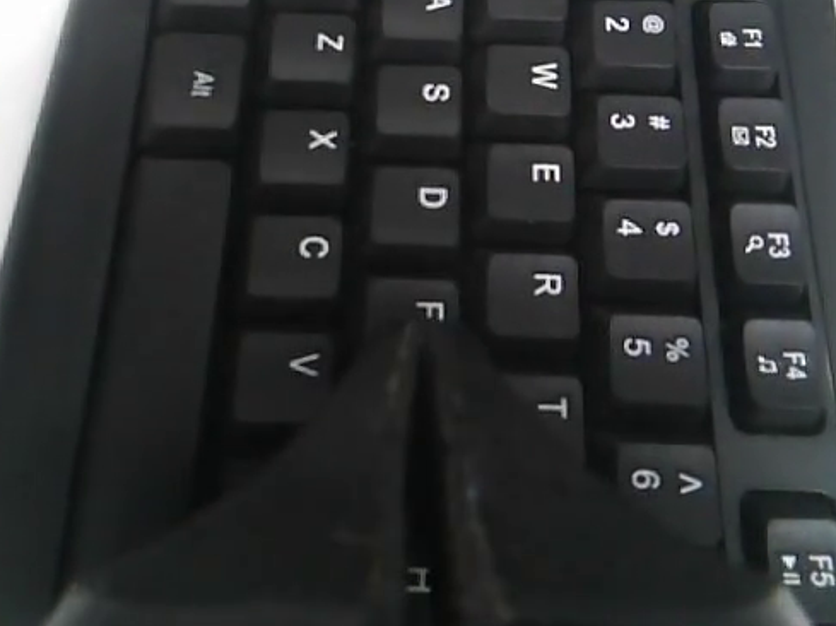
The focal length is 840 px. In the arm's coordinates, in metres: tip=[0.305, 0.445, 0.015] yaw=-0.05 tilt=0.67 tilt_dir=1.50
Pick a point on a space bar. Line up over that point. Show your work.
Space bar: pixel (132, 490)
Going straight down, the gripper lands at: (419, 430)
Offset right in the picture ≈ -0.042 m
Offset up in the picture ≈ -0.009 m
Picture right, in the arm's axes = (cos(yaw), sin(yaw)) = (cos(-0.05), sin(-0.05)) = (0.999, -0.050)
Picture up, in the arm's axes = (-sin(yaw), cos(yaw)) = (0.050, 0.999)
Move = offset right × picture right + offset up × picture up = -0.042 × (0.999, -0.050) + (-0.009) × (0.050, 0.999) = (-0.042, -0.007) m
New position = tip + move = (0.305, 0.445) + (-0.042, -0.007) = (0.263, 0.438) m
Distance to move = √((-0.042)² + (-0.007)²) = 0.043 m
Lined up to begin with (within 0.02 m)? 0.043 ≥ 0.02, so no
